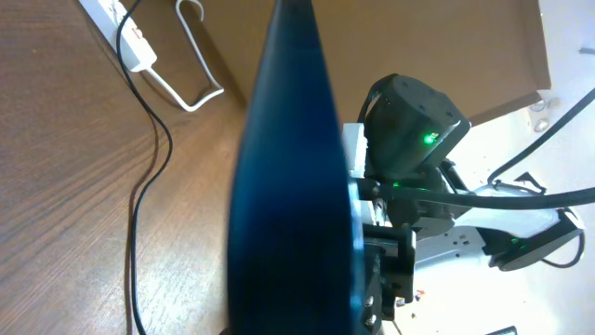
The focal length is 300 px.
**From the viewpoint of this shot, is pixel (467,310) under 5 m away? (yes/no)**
yes

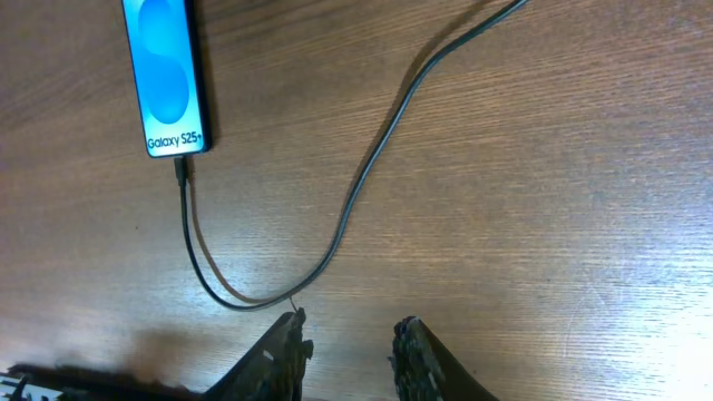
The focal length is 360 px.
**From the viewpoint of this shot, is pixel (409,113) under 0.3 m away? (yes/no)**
yes

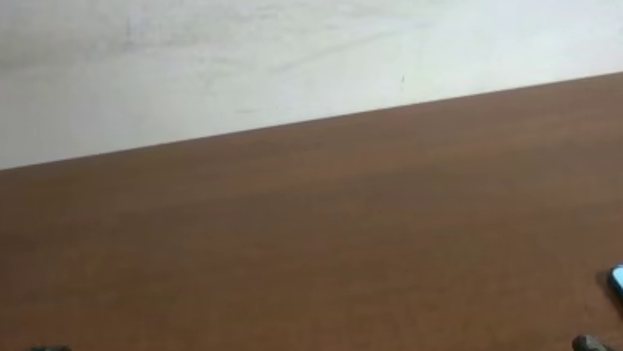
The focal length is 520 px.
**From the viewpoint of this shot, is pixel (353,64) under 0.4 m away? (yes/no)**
no

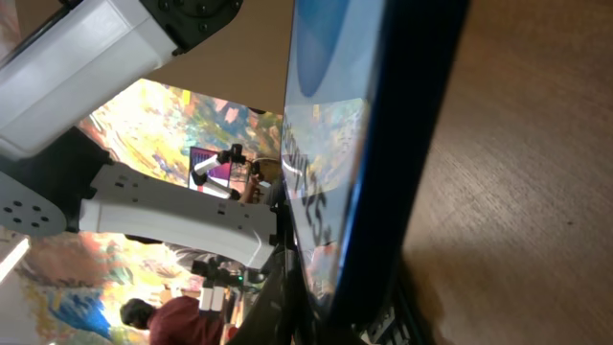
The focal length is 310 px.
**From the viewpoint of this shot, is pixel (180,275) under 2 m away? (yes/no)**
no

